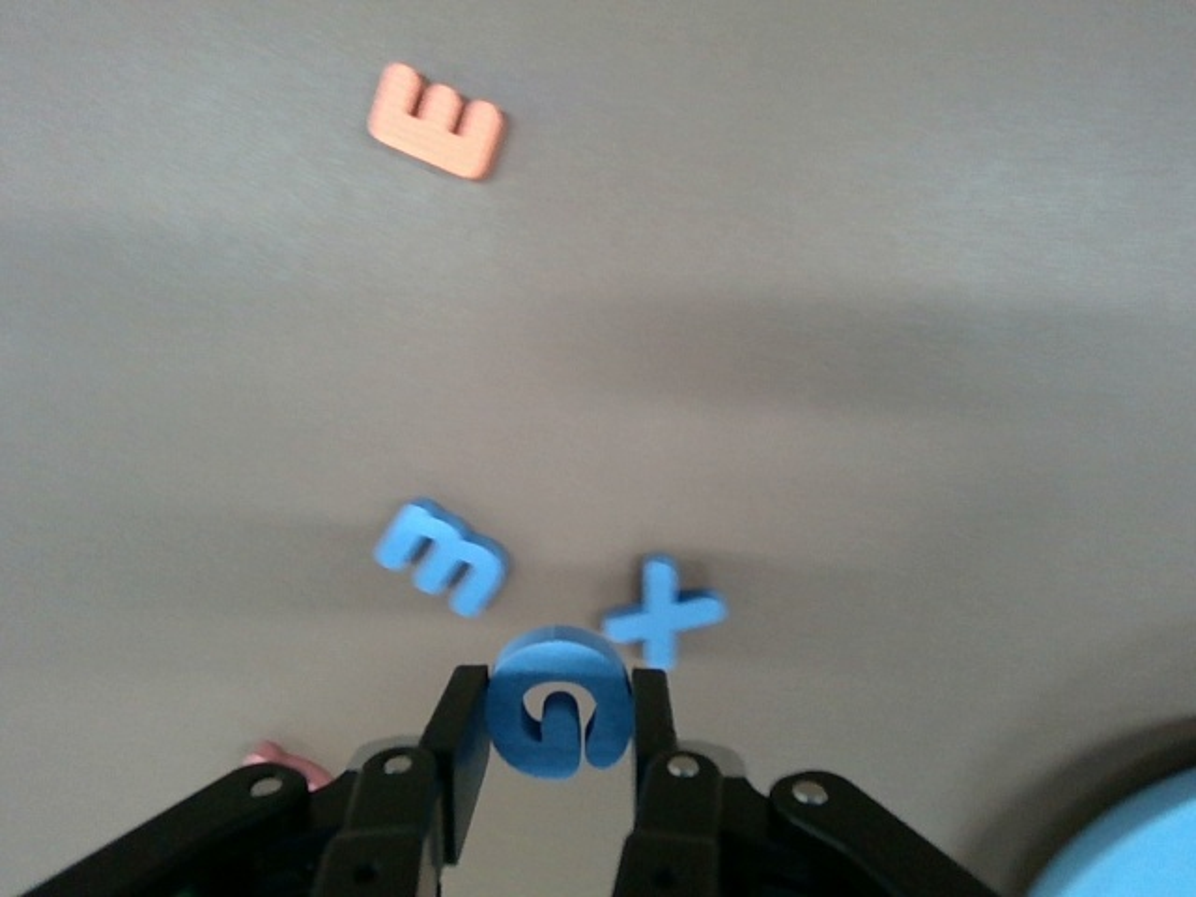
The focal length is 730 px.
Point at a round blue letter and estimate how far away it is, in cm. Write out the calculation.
Location: (554, 720)
Opposite edges: (559, 626), (559, 778)
Apparent span = 778 − 626 = 152 px
Actual span ≈ 3.2 cm
Depth = focal length × actual span / apparent span = 730 × 3.2 / 152 = 15.4 cm
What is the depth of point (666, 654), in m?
0.235
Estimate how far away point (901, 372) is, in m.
0.217
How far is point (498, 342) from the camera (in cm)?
21.5
